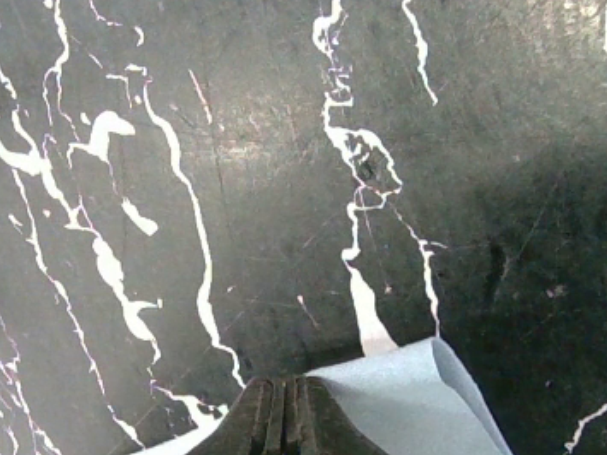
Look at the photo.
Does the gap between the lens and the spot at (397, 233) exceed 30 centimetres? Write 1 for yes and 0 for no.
0
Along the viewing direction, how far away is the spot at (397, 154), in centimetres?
12.3 centimetres.
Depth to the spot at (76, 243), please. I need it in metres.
0.176 metres.
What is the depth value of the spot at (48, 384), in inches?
8.0 inches.
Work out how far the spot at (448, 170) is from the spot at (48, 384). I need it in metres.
0.147 metres.
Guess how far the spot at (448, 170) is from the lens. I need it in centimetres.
11.9 centimetres.
